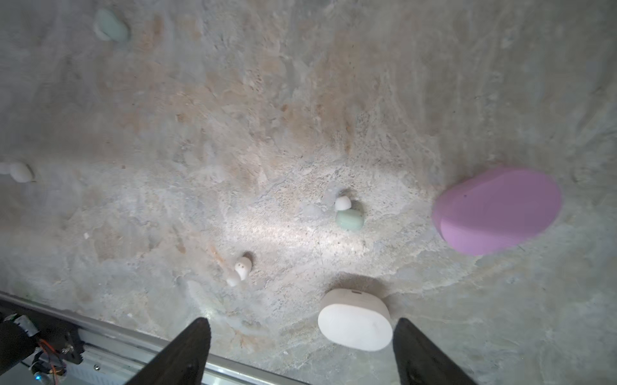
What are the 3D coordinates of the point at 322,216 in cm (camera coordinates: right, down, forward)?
(2.1, 0.7, 18.0)

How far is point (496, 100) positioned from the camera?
130 millimetres

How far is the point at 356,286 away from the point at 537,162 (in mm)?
146

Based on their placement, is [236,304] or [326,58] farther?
[236,304]

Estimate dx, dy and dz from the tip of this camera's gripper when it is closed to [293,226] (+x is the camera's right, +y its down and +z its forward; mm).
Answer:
(-3, -35, 96)

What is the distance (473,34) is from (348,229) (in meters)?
0.136

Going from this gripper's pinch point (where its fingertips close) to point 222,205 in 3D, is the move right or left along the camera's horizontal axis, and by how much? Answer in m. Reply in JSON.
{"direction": "left", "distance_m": 0.068}

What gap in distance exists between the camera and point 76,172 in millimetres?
236

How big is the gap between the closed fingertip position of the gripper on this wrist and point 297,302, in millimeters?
124

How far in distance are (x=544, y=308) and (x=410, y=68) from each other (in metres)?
0.189

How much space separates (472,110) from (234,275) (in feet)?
0.728

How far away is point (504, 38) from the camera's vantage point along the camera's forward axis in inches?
4.79

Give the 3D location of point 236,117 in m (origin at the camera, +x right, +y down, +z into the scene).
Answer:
(-0.049, -0.068, 0.173)

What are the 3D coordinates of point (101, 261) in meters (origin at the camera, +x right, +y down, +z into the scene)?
(-0.246, 0.062, 0.271)

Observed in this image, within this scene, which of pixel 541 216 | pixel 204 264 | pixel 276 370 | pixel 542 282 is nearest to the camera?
pixel 541 216

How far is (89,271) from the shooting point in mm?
283

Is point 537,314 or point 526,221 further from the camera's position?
point 537,314

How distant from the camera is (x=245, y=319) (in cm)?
23.8

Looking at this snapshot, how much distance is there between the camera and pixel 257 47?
0.507 ft

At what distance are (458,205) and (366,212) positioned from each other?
5.9 centimetres

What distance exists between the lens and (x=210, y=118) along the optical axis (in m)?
0.179

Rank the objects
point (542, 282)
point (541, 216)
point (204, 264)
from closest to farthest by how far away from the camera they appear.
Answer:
point (541, 216) < point (542, 282) < point (204, 264)

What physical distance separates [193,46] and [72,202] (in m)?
0.229

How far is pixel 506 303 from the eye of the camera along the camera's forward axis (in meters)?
0.164

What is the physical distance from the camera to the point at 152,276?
10.04 inches

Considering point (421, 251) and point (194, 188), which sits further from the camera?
point (194, 188)

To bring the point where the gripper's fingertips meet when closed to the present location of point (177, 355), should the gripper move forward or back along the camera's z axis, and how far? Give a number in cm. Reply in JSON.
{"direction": "back", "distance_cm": 2.2}
